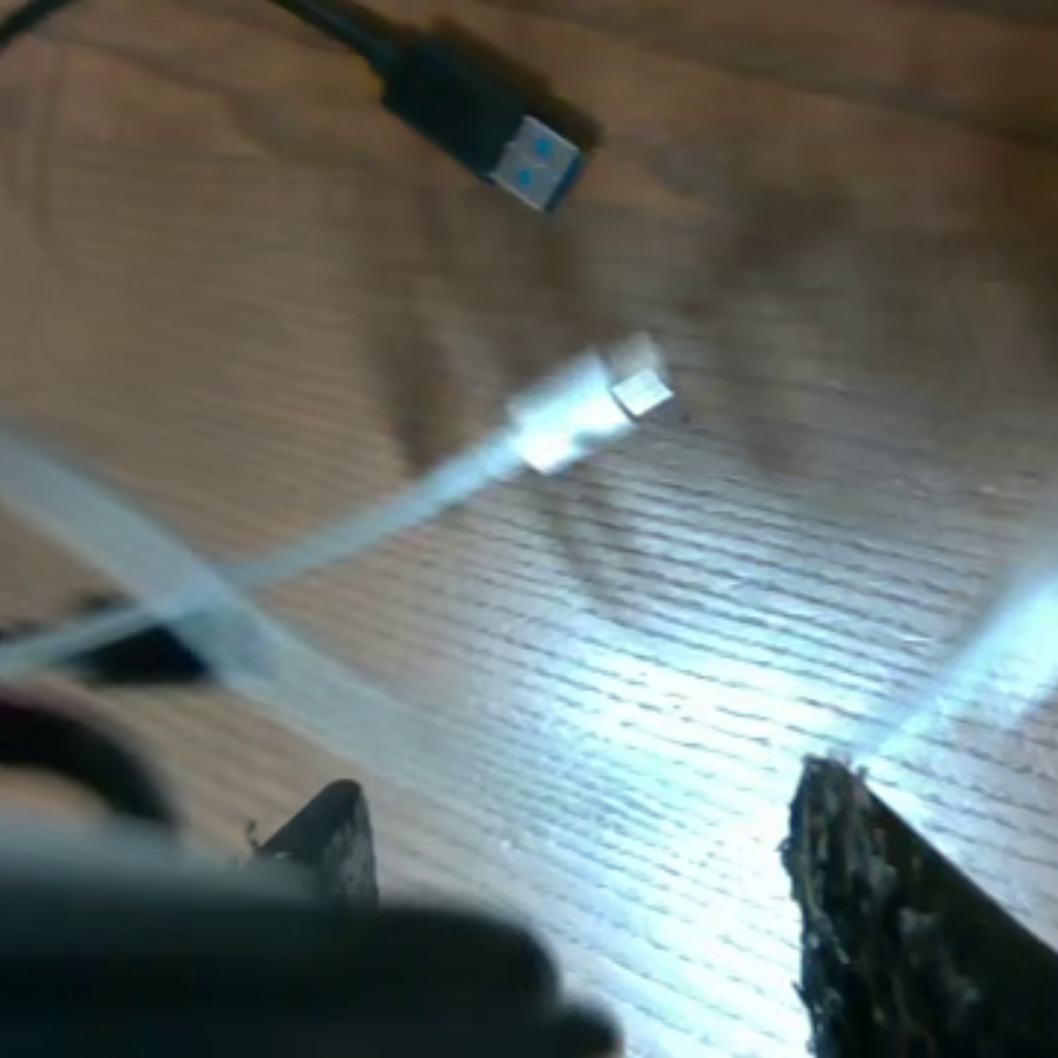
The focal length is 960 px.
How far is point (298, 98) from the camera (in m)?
0.187
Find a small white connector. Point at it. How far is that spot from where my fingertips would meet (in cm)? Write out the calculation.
Where the fingertips would meet: pixel (556, 875), depth ≈ 9.5 cm
Small white connector: pixel (583, 407), depth ≈ 17.8 cm
Ahead = object depth - fingertip depth = 17.8 - 9.5 = 8.3 cm
Right of the fingertips ≈ 0.5 cm
Down from the fingertips ≈ -5.7 cm
Straight-line distance = √(ahead² + right² + down²) = √(8.3² + 0.5² + (-5.7)²) = 10.1 cm
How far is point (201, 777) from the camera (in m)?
0.252
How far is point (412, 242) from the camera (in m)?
0.184
